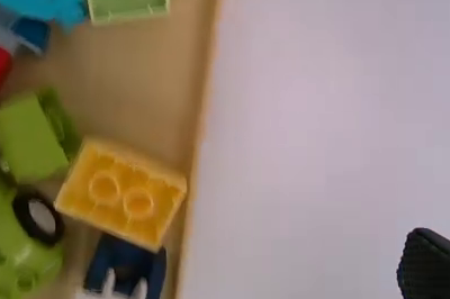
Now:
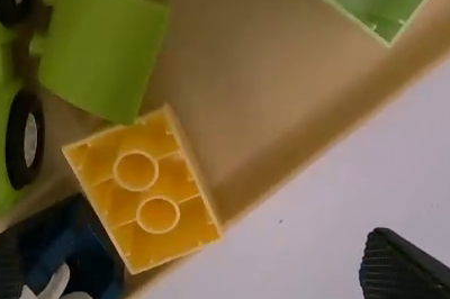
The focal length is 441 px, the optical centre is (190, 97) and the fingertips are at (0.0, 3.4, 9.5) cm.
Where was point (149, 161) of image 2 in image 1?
[106, 178]
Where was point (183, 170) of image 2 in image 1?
[129, 168]
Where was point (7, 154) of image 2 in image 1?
[30, 233]
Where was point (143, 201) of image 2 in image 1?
[124, 202]
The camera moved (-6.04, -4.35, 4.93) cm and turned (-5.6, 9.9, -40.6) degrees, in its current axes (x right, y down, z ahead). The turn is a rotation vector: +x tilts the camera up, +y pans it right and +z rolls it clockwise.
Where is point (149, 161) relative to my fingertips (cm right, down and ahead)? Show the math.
Match in image 1: (106, 178)
Lens distortion: small
Without the rotation = (106, 178) rotated by (5.6, -9.9, 40.6) degrees = (11, 36)
Disparity in x = 11 - 149 = -138 px
Pixels from centre = 11 - 190 = -179 px
Depth = (focal length · move right - pixels from centre · move ahead) / disparity = (441 · (-6.04) - (-179) · 4.93) / (-138) = (-2663.64 - (-882.47)) / (-138) = -1781.17 / (-138) = 12.9 cm
Right of the camera = (x - centre x) · depth / focal length = (149 - 190) · 12.9 / 441 = -1.2 cm
Down from the camera = (y - centre y) · depth / focal length = (161 - 97) · 12.9 / 441 = 1.9 cm
Offset = (right, down, depth) - fingertips = (-1.2, 1.9, 12.9) - (0.0, 3.4, 9.5) = (-1.2, -1.5, 3.4) cm
Would closing now pinch that exact spot? no
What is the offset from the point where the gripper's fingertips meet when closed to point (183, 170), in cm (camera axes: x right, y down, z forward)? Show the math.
Match in image 1: (129, 168)
Lens distortion: small
Without the rotation = (129, 168) rotated by (5.6, -9.9, 40.6) degrees = (37, 44)
Disparity in x = 37 - 183 = -146 px
Pixels from centre = 37 - 190 = -153 px
Depth = (focal length · move right - pixels from centre · move ahead) / disparity = (441 · (-6.04) - (-153) · 4.93) / (-146) = (-2663.64 - (-754.29)) / (-146) = -1909.35 / (-146) = 13.1 cm
Right of the camera = (x - centre x) · depth / focal length = (183 - 190) · 13.1 / 441 = -0.2 cm
Down from the camera = (y - centre y) · depth / focal length = (170 - 97) · 13.1 / 441 = 2.2 cm
Offset = (right, down, depth) - fingertips = (-0.2, 2.2, 13.1) - (0.0, 3.4, 9.5) = (-0.2, -1.2, 3.6) cm
Would closing now pinch that exact spot? no
